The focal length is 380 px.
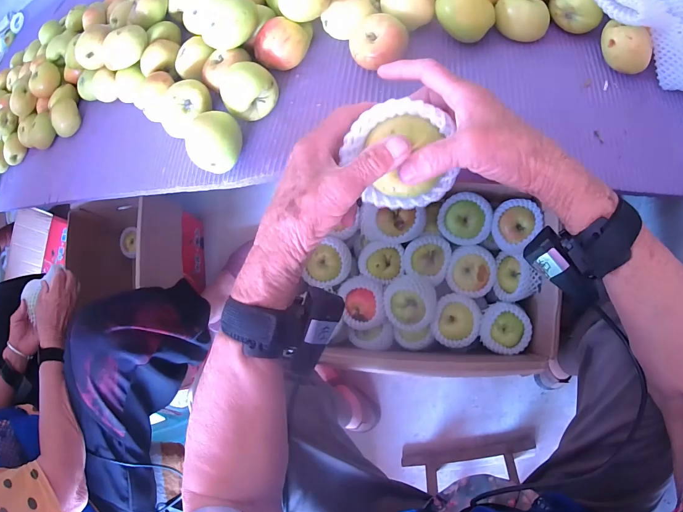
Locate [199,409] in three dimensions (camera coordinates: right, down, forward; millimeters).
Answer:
(-110, 112, 252)

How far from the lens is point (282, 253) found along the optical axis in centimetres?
24.5

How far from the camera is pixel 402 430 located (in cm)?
69.8

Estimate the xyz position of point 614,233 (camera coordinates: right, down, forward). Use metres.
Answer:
(0.171, -0.015, 0.195)

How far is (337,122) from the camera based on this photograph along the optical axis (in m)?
0.267

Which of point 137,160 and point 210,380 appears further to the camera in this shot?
point 137,160

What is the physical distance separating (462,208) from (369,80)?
0.876 feet

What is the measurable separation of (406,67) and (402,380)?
607 millimetres

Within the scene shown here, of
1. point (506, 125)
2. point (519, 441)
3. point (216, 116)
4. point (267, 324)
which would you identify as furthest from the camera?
point (519, 441)

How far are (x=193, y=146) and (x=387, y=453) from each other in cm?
65.5

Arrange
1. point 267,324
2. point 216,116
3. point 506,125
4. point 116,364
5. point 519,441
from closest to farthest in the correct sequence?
point 506,125 → point 267,324 → point 216,116 → point 116,364 → point 519,441

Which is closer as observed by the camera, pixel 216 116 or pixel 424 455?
pixel 216 116

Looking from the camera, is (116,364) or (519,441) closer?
(116,364)

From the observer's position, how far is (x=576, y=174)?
7.93 inches

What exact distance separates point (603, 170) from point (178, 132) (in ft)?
1.449

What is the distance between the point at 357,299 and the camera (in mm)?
594

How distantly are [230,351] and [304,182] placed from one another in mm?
126

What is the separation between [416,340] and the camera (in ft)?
2.012

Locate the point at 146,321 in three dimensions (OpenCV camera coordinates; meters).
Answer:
(-0.282, 0.090, 0.485)

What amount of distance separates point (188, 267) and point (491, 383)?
67.5 centimetres

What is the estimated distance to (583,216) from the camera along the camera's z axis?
20.6cm

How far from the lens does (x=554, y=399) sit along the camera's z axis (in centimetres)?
62.8

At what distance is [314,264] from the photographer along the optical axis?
0.612 metres
